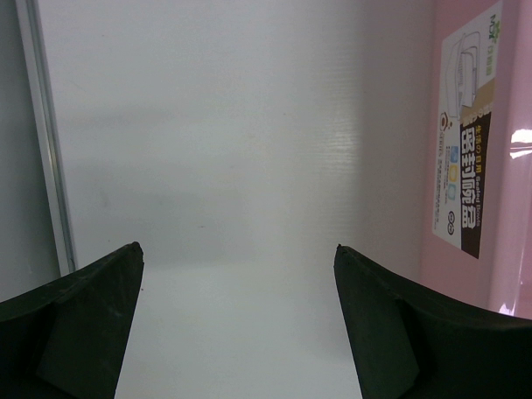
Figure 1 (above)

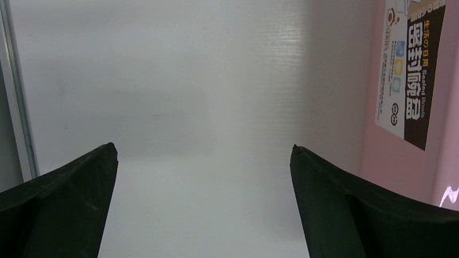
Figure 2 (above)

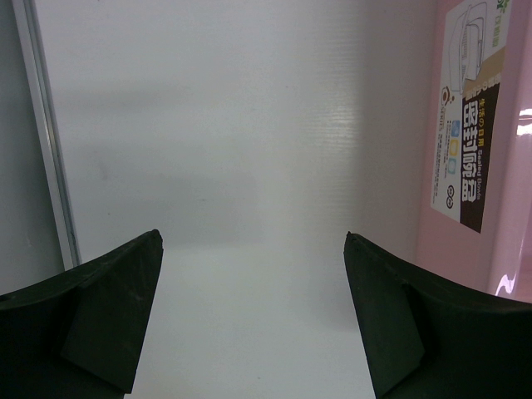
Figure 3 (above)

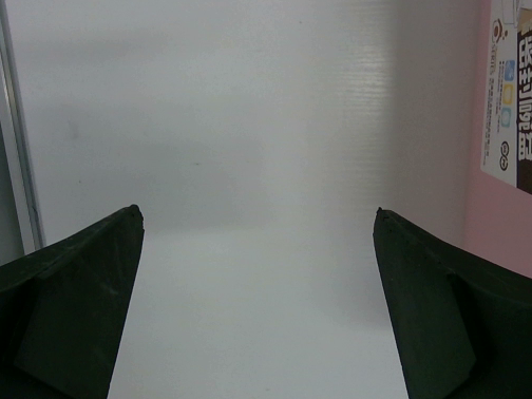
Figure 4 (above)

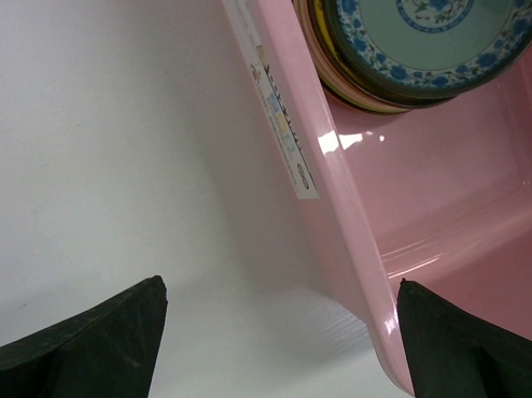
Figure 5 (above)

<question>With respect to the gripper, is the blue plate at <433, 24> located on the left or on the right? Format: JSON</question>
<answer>{"value": "right"}</answer>
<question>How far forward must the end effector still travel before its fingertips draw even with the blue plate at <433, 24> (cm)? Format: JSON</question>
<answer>{"value_cm": 22.1}</answer>
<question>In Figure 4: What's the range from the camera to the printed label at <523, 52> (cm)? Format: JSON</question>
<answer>{"value_cm": 22.1}</answer>
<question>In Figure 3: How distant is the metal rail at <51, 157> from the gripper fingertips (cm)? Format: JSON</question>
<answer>{"value_cm": 26.0}</answer>
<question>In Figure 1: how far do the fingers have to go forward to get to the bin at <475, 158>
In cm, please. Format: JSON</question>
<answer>{"value_cm": 8.1}</answer>
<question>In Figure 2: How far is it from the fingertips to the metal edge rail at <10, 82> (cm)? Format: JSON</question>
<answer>{"value_cm": 25.8}</answer>
